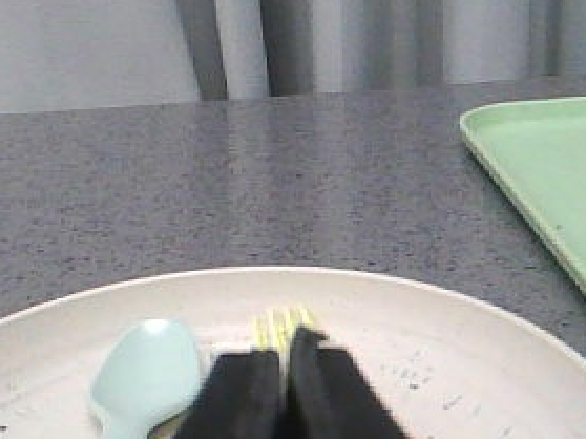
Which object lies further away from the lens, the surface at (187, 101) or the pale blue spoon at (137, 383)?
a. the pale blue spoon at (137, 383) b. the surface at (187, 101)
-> b
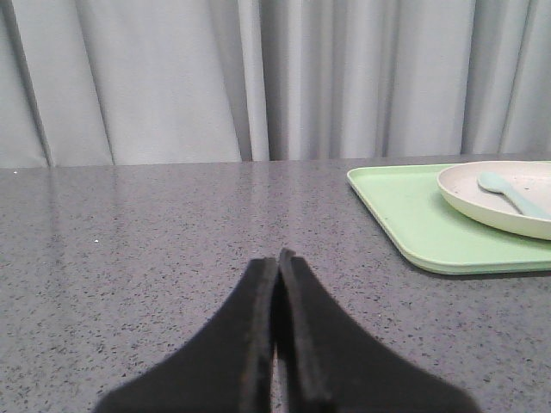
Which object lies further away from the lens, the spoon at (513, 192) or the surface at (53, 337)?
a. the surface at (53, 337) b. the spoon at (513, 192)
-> b
